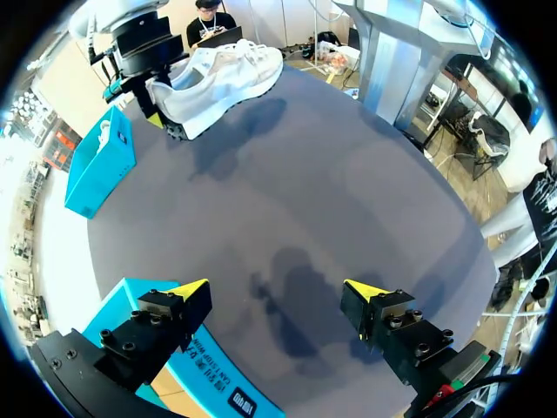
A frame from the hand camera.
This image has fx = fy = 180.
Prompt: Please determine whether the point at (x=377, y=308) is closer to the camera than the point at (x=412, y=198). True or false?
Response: true

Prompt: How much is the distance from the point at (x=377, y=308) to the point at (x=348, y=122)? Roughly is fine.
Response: 453 mm

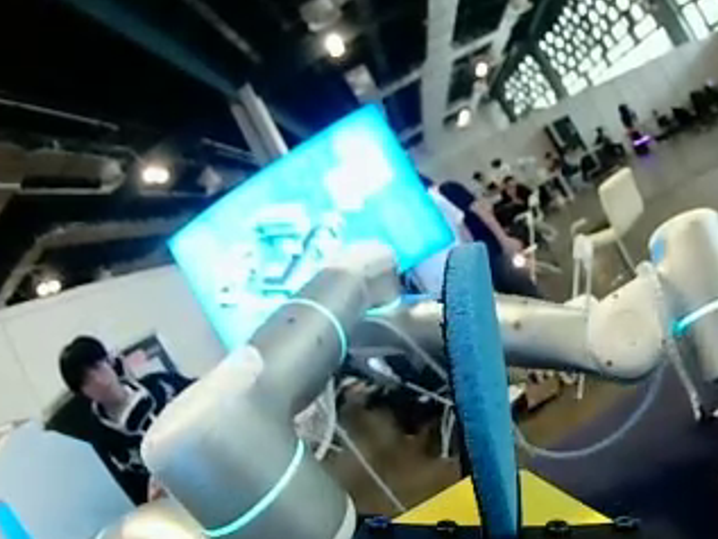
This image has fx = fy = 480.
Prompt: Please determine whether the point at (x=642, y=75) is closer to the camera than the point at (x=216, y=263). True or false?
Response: false

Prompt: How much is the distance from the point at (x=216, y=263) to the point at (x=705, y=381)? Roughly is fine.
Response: 1808 mm

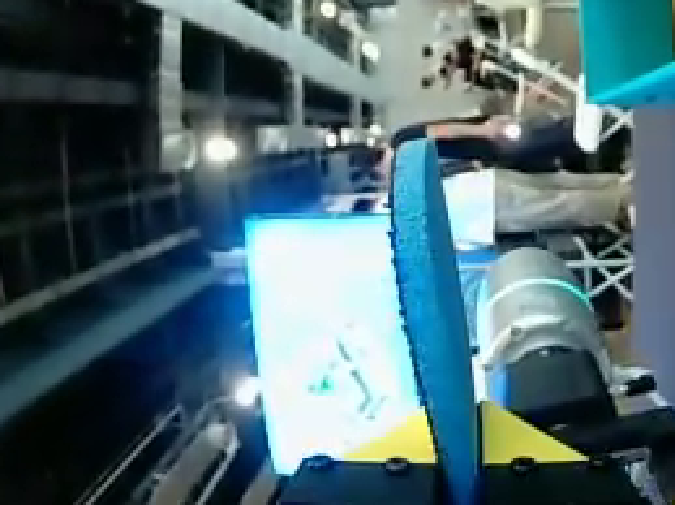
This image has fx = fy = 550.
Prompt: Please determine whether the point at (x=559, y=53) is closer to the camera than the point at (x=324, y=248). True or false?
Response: false

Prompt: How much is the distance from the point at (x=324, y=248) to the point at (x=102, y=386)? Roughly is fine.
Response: 3733 mm

